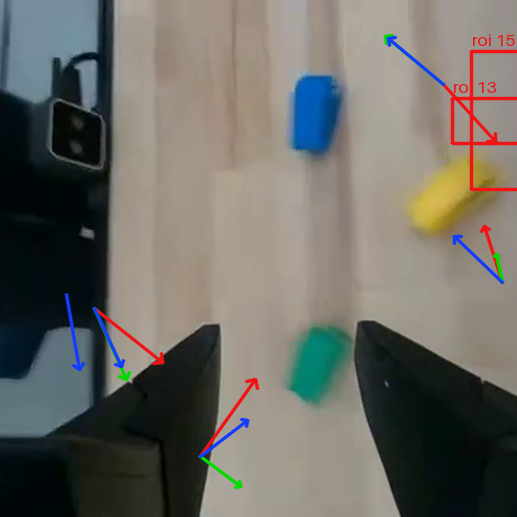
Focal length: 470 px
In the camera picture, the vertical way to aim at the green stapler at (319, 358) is down.
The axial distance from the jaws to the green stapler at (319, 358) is 97mm.
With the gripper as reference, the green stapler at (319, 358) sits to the right.
